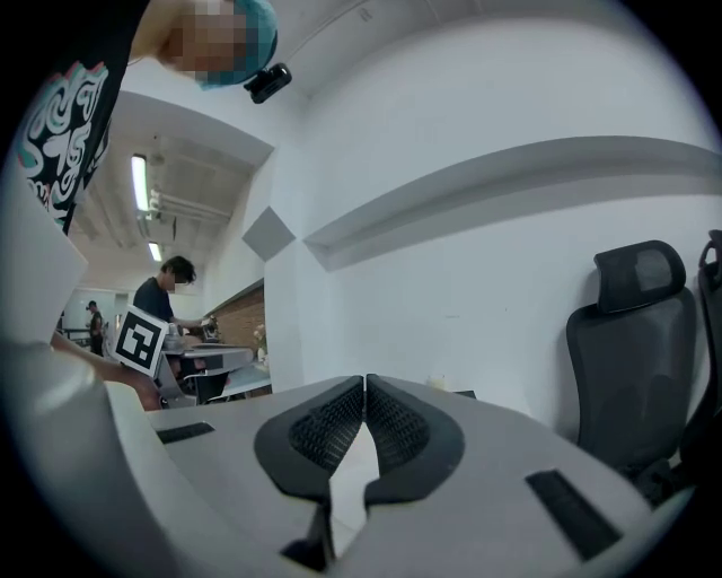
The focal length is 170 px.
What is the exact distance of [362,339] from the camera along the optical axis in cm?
77.4

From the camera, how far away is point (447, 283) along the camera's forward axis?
0.576 m

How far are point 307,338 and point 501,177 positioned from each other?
1.040 m

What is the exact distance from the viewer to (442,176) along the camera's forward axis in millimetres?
472

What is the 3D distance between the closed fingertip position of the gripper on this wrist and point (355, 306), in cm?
70.3

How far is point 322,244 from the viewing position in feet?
3.002

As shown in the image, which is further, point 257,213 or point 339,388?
point 257,213

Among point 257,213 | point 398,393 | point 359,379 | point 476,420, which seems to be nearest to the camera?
point 476,420

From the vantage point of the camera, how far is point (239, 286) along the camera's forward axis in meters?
1.596

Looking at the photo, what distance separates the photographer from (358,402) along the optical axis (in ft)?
0.304

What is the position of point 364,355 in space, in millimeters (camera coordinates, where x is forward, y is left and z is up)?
(761, -6, -298)

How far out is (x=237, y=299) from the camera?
206.8 centimetres

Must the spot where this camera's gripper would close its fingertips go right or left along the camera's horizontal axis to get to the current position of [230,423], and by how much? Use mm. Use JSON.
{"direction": "left", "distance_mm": 43}

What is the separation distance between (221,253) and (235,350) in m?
3.306

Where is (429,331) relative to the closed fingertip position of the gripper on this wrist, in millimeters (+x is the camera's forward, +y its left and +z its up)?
(495, -251, -98)

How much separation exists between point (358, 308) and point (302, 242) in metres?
0.448

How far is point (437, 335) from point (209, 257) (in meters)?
5.373

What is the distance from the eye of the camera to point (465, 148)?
390mm

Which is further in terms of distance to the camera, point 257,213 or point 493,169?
point 257,213

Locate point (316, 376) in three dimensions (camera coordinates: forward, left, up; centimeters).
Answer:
(76.4, 22.9, -41.8)

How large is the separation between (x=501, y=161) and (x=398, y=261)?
0.520 metres

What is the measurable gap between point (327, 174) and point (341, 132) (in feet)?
0.956

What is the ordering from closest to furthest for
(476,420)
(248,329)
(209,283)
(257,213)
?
(476,420)
(257,213)
(248,329)
(209,283)

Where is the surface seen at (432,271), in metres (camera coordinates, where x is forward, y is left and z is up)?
(0.610, -0.258, 0.072)

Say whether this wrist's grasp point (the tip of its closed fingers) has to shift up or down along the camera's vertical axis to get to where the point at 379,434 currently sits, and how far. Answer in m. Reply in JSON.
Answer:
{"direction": "down", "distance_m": 0.028}

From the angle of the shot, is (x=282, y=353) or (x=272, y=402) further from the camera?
(x=282, y=353)

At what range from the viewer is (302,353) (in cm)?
73.6
